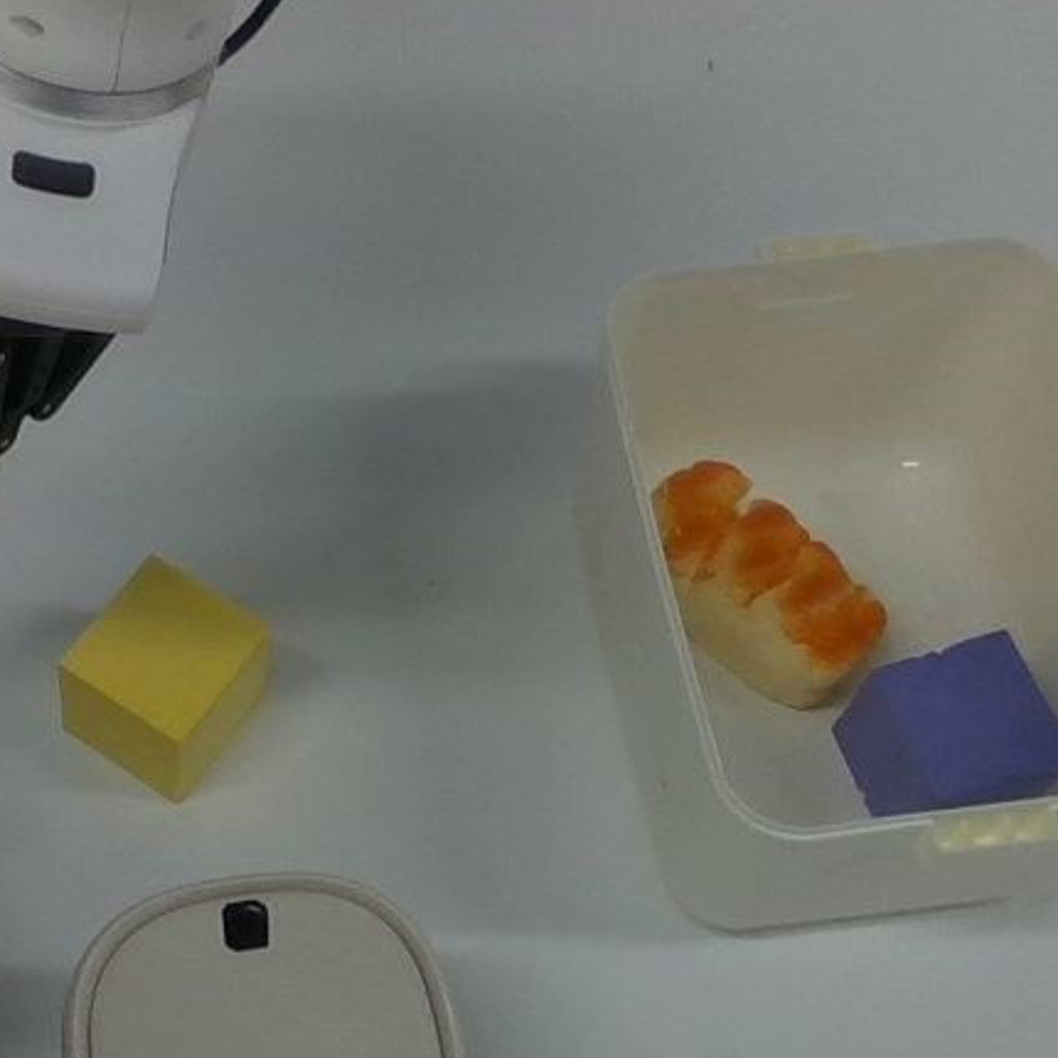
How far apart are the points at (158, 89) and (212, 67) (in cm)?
2.3
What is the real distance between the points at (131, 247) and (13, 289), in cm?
3.3
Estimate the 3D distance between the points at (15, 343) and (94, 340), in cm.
4.6
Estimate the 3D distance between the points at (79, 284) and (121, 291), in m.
0.011
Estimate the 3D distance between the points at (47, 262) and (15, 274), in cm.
0.9
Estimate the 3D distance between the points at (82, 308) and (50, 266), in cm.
1.4
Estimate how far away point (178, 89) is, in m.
0.576
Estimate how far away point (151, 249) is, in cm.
56.8
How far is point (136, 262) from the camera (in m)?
0.566
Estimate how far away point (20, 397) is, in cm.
71.3
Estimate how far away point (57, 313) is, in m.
0.568
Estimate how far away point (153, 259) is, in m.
0.567
